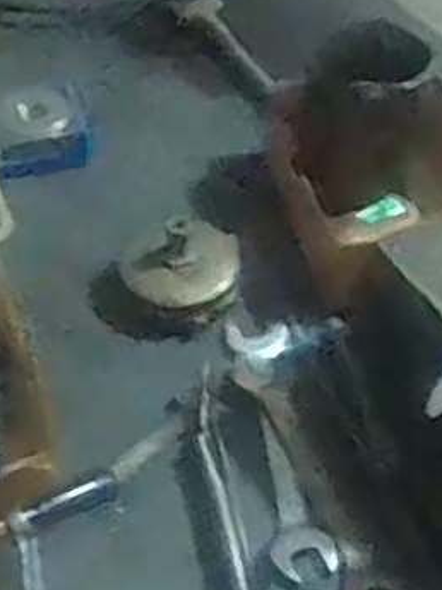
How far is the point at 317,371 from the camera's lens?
59.8 cm

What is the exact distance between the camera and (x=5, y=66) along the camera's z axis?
816mm

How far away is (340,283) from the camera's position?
60.0cm

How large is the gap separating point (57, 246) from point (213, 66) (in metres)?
0.223

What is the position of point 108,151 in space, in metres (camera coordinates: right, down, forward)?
(-0.085, -0.106, 0.748)

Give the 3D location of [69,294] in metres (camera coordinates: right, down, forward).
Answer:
(-0.100, -0.001, 0.645)

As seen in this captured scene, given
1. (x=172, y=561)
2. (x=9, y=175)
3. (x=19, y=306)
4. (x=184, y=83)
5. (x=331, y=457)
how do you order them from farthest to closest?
1. (x=184, y=83)
2. (x=9, y=175)
3. (x=19, y=306)
4. (x=331, y=457)
5. (x=172, y=561)

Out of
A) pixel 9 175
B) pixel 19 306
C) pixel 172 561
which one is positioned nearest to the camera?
pixel 172 561

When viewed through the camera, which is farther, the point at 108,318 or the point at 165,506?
the point at 108,318

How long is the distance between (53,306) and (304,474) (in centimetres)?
20.0

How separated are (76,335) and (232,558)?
7.39 inches

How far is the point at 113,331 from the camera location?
2.050 feet

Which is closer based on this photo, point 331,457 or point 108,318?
point 331,457

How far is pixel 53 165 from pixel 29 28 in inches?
7.24

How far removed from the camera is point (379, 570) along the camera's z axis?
518 mm

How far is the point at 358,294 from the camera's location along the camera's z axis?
582 millimetres

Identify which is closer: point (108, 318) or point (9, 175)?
point (108, 318)

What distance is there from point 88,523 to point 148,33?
455mm

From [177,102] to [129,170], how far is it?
8.5 centimetres

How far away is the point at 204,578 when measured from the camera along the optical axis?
50.5cm

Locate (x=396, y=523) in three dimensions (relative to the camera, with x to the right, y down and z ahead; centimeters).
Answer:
(9.6, 12.5, 53.6)

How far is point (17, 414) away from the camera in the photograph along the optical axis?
567mm

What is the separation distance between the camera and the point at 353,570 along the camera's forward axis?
1.697 ft
